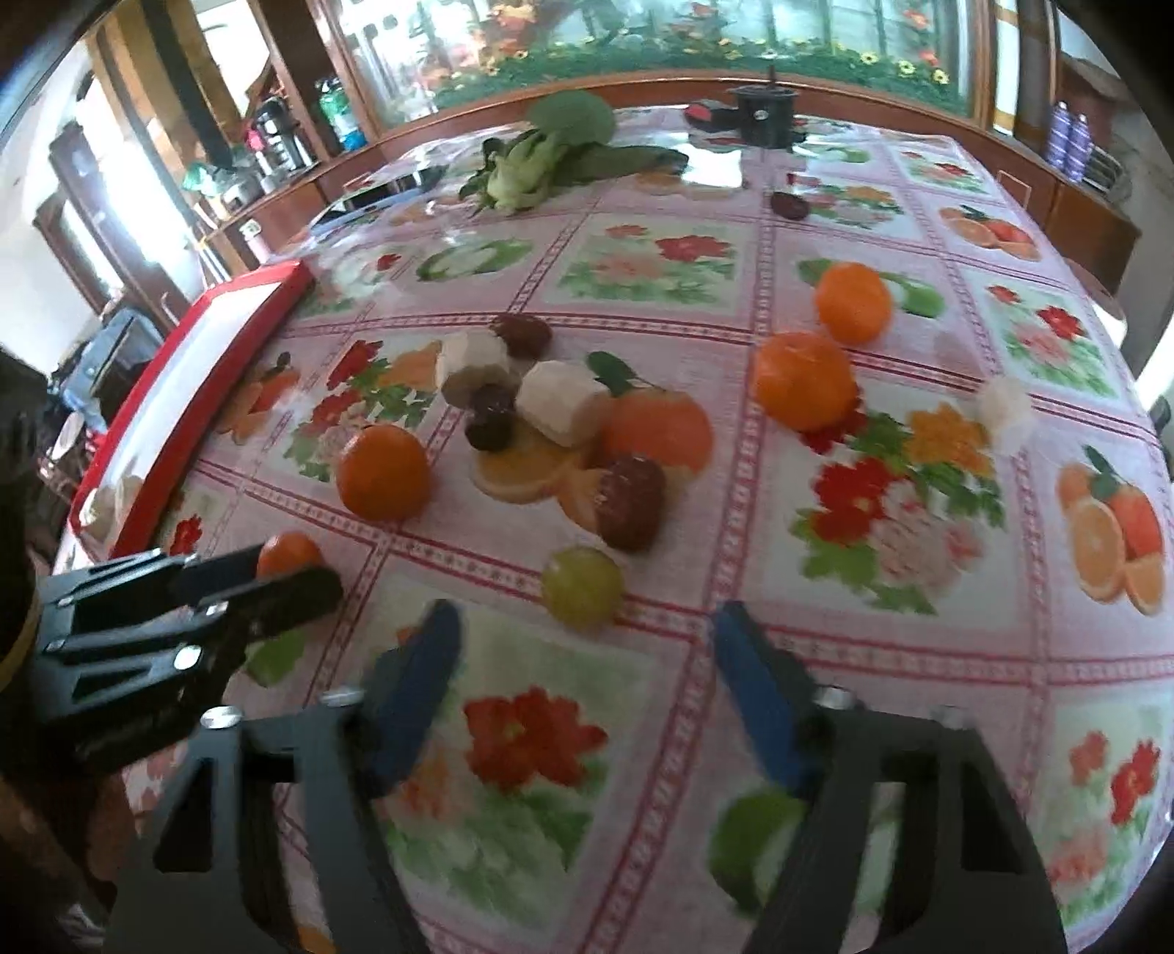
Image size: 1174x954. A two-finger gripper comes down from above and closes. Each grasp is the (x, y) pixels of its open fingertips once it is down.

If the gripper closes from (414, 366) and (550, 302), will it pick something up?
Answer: No

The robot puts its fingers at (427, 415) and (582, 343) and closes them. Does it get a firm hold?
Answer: Yes

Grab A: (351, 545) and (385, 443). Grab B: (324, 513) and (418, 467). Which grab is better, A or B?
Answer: A

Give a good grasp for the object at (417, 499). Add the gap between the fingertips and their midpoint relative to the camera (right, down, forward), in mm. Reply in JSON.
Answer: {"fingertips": [[346, 544], [448, 434]], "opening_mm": 59, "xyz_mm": [-71, 0, 162]}

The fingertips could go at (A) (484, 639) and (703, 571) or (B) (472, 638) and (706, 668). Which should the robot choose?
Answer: A

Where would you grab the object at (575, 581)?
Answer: [[489, 601], [693, 584]]

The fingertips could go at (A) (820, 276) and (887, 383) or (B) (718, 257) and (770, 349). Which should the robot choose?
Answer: A

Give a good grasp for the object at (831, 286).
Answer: [[769, 302], [923, 346]]

